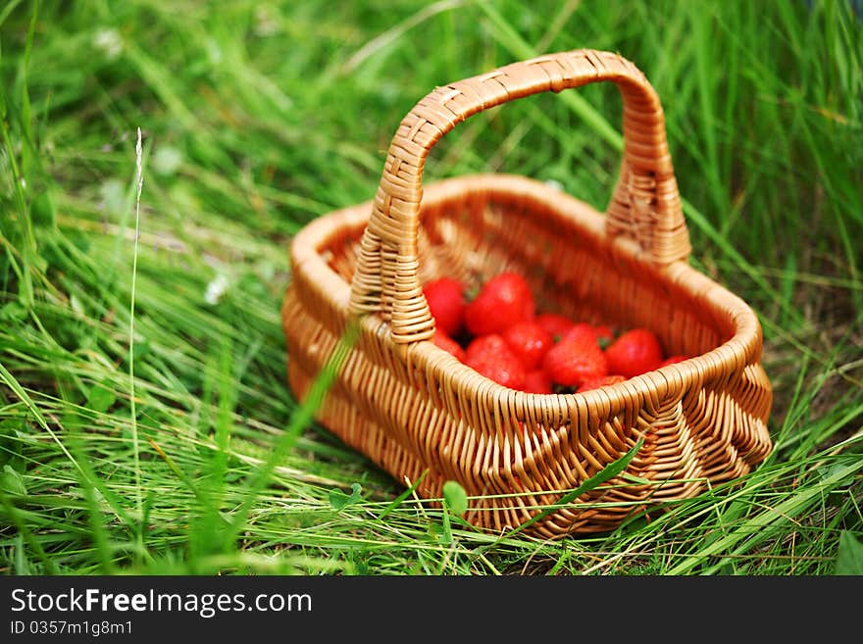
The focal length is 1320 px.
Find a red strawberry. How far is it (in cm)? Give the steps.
Location: (500, 305)
Endpoints: (467, 326), (528, 285)
Size in pixels = sqrt((528 - 467)^2 + (326 - 285)^2) = 73 px
True size ≈ 3.6 cm
Depth = focal length * true size / size in pixels = 1320 * 3.6 / 73 = 65.1 cm
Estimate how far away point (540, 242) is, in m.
0.698
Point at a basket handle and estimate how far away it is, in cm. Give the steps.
Location: (473, 96)
Endpoints: (361, 243), (664, 117)
Size in pixels = sqrt((664 - 361)^2 + (243 - 117)^2) = 328 px
True size ≈ 14.1 cm
Depth = focal length * true size / size in pixels = 1320 * 14.1 / 328 = 56.7 cm
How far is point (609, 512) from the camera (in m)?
0.559
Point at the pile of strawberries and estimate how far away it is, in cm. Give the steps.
Location: (534, 339)
Endpoints: (429, 306), (684, 359)
Size in pixels = sqrt((684 - 429)^2 + (359 - 306)^2) = 260 px
True size ≈ 12.5 cm
Depth = focal length * true size / size in pixels = 1320 * 12.5 / 260 = 63.5 cm
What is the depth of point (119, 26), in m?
0.805
